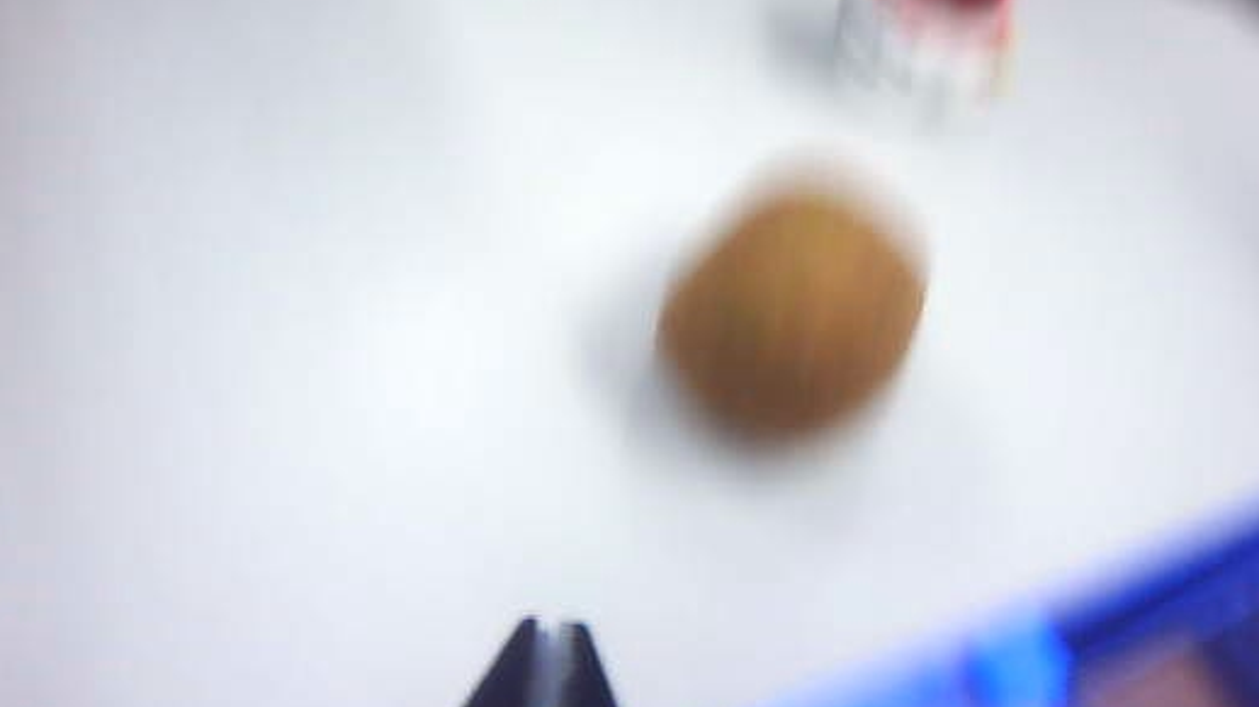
- the kiwi distance from lens: 22.4 cm
- the kiwi_width: 5.4 cm
